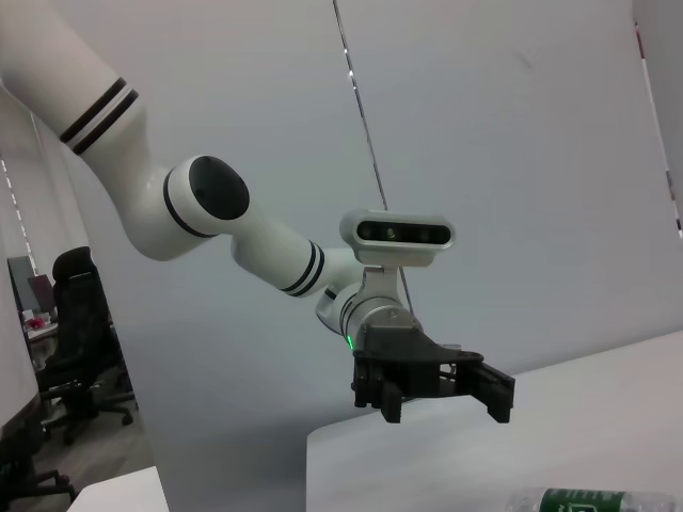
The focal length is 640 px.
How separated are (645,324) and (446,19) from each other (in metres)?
0.52

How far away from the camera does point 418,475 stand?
0.68 meters

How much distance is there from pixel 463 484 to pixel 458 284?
339 millimetres

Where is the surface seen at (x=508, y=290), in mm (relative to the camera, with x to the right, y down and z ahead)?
(228, 47, 924)

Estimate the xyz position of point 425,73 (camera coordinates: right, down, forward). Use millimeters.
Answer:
(105, -254, 892)

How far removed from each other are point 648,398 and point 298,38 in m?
0.62

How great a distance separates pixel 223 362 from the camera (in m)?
0.90

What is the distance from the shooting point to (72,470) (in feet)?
9.13

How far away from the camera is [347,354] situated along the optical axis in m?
0.91

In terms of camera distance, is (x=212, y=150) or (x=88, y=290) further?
(x=88, y=290)

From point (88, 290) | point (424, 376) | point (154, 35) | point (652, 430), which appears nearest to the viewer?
point (424, 376)

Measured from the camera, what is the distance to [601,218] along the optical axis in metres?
0.93

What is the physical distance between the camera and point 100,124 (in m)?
0.48

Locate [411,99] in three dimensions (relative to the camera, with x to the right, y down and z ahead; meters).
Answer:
(0.086, -0.218, 0.893)

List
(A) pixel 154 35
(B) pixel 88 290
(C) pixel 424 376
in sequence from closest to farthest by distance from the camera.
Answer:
(C) pixel 424 376 → (A) pixel 154 35 → (B) pixel 88 290

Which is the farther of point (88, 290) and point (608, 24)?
point (88, 290)

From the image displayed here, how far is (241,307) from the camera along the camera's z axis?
35.11 inches

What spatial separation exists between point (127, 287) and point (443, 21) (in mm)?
561

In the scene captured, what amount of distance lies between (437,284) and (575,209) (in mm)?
225

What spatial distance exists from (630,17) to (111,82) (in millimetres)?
740

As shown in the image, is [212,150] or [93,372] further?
[93,372]

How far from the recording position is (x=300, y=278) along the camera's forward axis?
0.61 m

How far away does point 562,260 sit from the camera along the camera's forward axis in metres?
0.93
